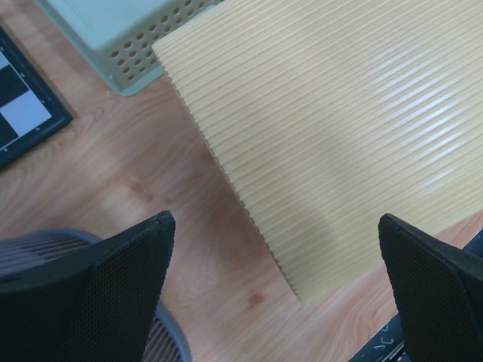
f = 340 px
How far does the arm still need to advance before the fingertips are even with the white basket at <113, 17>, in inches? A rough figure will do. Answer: approx. 9 inches
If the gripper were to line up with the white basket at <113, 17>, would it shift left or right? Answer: left
